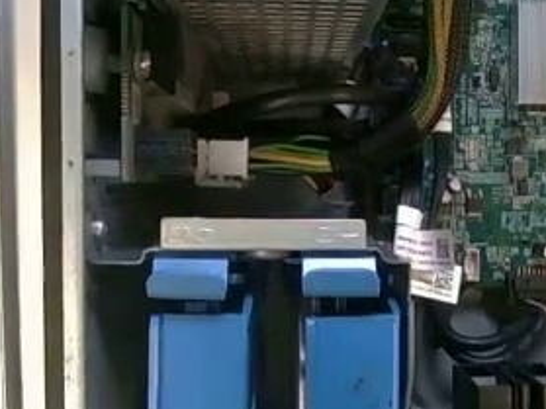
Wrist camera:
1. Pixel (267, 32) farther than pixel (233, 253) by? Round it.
5 cm
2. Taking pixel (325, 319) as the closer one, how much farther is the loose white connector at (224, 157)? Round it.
5 cm
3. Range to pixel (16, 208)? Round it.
33 cm
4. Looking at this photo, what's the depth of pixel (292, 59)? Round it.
26 cm
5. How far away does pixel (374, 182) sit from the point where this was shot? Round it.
28 cm
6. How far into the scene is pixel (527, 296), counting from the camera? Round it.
30 cm
